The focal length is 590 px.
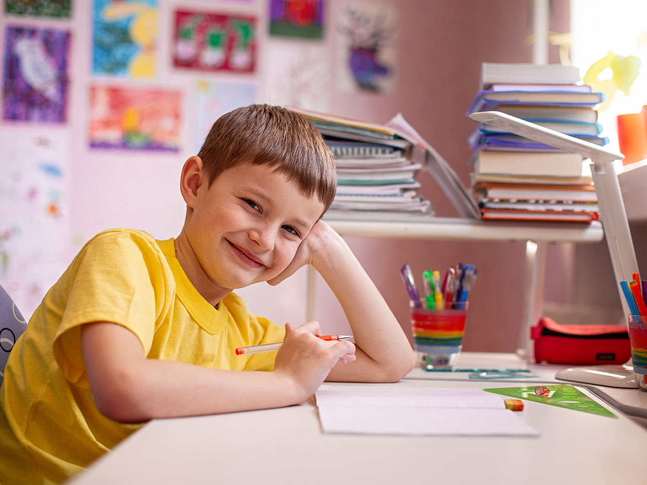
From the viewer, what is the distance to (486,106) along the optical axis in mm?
1133

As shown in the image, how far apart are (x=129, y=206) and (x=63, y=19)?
69 cm

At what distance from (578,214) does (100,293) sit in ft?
2.93

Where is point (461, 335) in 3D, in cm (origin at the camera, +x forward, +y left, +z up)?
(108, -25, -17)

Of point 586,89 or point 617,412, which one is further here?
point 586,89

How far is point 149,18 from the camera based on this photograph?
207cm

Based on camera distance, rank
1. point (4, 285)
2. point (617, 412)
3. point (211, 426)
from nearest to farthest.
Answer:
point (211, 426) → point (617, 412) → point (4, 285)

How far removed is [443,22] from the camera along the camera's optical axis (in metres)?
2.09

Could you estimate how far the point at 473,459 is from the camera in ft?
1.57

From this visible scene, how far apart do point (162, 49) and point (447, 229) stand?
1.39 m

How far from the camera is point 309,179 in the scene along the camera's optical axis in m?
0.82

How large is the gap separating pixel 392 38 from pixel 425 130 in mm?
349

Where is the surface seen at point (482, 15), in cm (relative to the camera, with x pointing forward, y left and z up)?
(207, -56, 80)

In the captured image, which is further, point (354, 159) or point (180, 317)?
point (354, 159)

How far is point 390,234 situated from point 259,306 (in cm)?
104

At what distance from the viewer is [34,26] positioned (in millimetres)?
2053

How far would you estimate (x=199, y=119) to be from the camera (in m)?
2.08

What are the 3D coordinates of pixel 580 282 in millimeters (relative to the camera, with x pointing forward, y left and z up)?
(1663, -727, -115)

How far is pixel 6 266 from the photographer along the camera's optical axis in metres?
2.03

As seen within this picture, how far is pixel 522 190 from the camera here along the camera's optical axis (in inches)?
44.3

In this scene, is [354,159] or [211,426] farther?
[354,159]

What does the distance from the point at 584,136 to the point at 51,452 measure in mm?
1000

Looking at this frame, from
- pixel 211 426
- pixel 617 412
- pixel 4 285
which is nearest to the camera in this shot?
pixel 211 426
